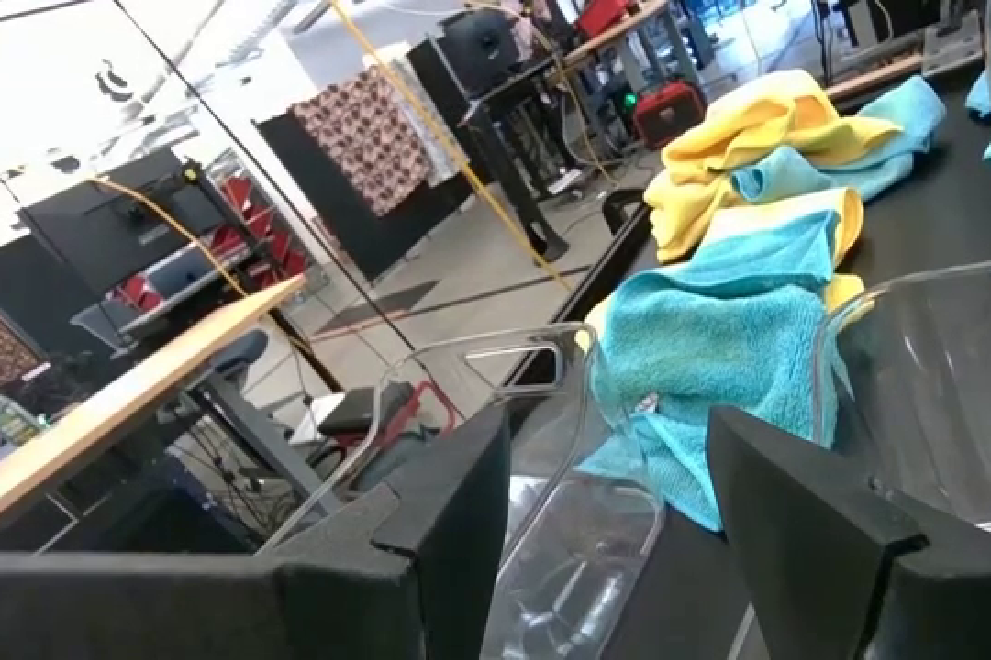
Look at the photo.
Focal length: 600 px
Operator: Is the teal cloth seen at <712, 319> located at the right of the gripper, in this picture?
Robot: yes
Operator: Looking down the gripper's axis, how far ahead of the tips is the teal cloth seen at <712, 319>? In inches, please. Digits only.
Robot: 8.8
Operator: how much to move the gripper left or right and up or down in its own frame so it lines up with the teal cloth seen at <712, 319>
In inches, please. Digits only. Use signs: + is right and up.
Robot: (3.0, -2.0)
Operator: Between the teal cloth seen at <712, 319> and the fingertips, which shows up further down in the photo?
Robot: the fingertips
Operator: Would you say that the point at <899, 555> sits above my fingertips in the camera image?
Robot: no
